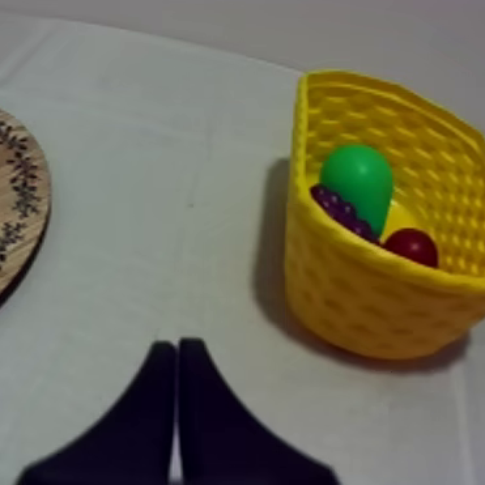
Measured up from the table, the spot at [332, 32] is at 5.7cm.
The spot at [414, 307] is 7.4cm above the table.
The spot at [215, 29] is 2.1cm above the table.
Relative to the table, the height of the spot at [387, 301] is 7.3cm.
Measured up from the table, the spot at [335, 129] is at 5.5cm.
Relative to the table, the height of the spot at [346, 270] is 8.3cm.
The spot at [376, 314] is 5.8cm above the table.
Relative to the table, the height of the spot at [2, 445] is 0.0cm.
